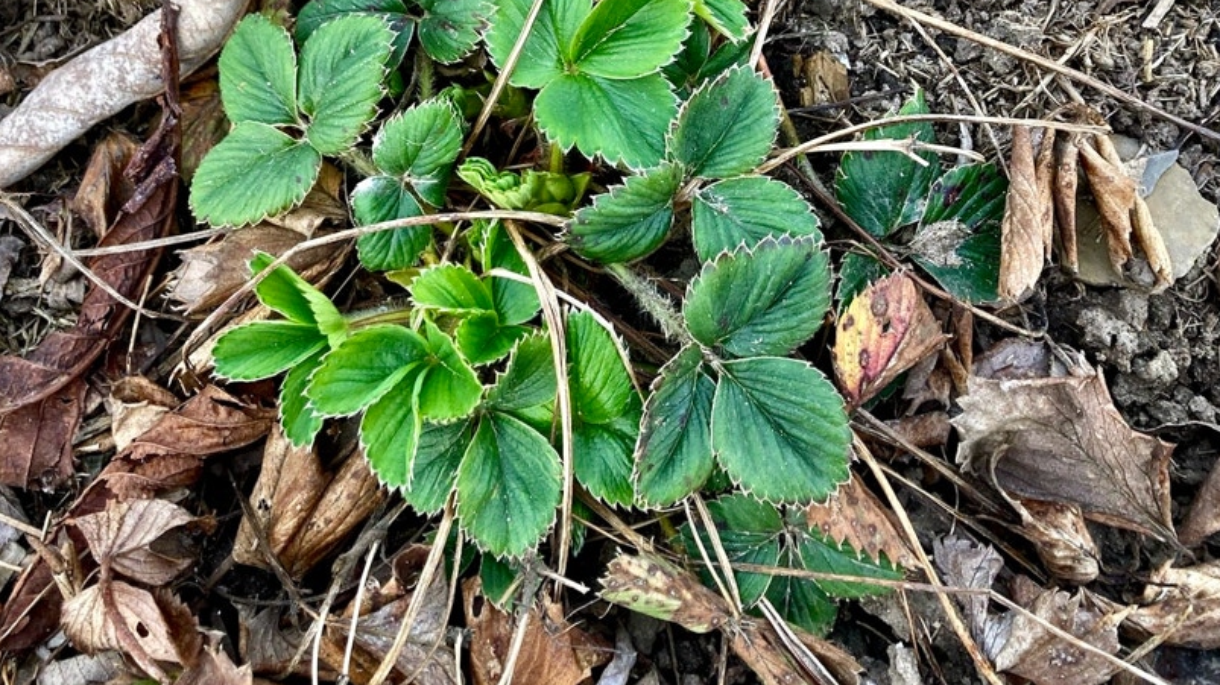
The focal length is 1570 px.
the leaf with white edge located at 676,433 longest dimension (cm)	4
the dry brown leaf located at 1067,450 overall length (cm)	6
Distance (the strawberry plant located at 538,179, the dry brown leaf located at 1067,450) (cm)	15
